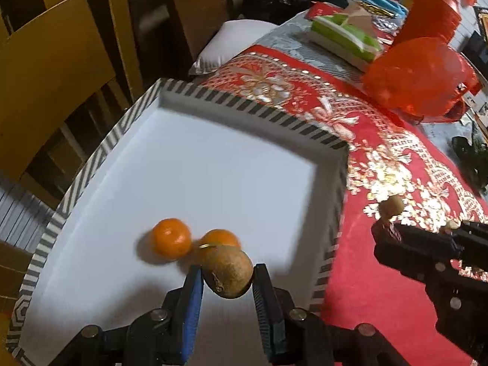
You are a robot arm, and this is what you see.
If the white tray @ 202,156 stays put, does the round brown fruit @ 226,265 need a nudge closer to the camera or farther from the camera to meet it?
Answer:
Farther.
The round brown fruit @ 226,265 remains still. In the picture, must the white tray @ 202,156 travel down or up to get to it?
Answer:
Down.
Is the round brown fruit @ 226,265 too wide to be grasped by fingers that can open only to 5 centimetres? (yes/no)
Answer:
No.
